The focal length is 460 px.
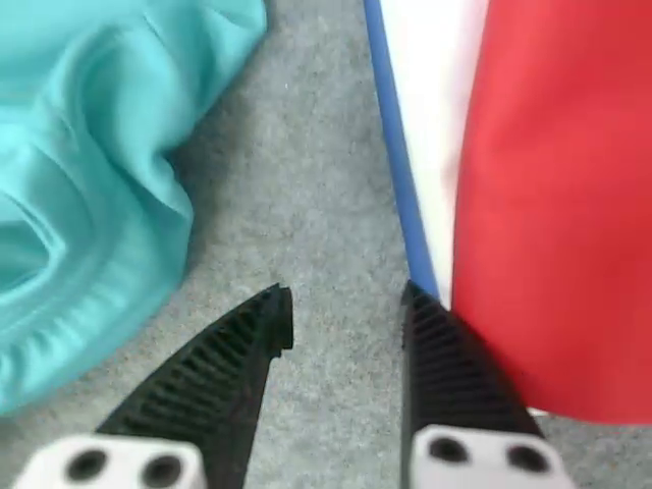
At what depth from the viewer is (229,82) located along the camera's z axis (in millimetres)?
146

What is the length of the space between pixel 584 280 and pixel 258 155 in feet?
0.33

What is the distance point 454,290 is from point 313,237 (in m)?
0.06

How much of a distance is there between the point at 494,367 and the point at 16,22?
162 mm

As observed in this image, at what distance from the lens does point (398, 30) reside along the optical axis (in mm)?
116

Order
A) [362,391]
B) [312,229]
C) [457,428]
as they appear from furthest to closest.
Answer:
[362,391]
[312,229]
[457,428]

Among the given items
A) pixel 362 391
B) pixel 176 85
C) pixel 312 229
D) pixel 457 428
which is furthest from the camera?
pixel 362 391

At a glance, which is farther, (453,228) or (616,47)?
(453,228)

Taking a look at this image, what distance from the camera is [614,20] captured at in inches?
3.59

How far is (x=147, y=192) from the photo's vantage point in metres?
0.15

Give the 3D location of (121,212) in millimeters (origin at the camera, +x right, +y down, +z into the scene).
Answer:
(-62, -8, 144)

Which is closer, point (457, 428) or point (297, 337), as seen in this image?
point (457, 428)

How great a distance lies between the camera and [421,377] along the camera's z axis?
3.74 inches

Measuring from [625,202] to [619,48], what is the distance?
31 millimetres

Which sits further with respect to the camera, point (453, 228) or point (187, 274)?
point (187, 274)

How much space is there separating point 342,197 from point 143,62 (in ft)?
0.24

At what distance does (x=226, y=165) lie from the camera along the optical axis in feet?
0.51

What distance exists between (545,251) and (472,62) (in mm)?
48

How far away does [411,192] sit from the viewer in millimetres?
132

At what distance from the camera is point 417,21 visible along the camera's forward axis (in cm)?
11.2

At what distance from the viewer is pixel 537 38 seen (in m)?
0.09

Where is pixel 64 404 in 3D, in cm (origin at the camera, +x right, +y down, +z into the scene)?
(-10.7, 6.9, 19.4)

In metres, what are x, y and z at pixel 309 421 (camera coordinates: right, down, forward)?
(-0.005, 0.075, 0.191)
